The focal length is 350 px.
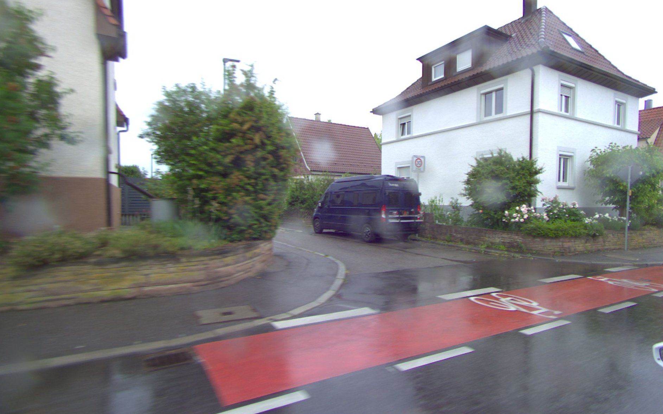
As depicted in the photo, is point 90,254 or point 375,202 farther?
point 375,202

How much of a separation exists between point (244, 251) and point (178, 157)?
2.73m

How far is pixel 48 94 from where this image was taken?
548cm

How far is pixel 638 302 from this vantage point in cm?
1353

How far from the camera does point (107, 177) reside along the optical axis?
6.90m

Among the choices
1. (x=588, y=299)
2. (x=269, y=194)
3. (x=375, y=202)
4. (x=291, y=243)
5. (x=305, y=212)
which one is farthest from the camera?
(x=305, y=212)

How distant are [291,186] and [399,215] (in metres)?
6.94

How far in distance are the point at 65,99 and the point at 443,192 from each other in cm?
1564

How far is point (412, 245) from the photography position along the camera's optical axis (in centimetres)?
1223

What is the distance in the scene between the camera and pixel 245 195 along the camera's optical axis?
6.64 meters

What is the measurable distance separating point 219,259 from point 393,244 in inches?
321

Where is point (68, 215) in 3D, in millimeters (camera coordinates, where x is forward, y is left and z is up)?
(6441, 4861, -150)

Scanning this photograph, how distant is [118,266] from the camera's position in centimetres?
484

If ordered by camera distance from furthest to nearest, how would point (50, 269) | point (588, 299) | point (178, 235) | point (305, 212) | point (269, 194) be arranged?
point (305, 212) → point (588, 299) → point (269, 194) → point (178, 235) → point (50, 269)

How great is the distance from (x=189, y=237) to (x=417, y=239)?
10242 millimetres

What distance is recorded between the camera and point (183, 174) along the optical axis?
6.86 m

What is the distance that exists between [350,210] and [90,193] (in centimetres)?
961

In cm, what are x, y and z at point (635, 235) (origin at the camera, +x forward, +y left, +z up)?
(1363, -1207, -110)

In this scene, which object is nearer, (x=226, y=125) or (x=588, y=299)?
(x=226, y=125)

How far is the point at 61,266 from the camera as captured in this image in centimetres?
456

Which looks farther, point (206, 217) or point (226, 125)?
point (206, 217)

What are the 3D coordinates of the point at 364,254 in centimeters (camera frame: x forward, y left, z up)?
(993, -94, -133)

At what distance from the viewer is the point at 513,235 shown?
11.6m
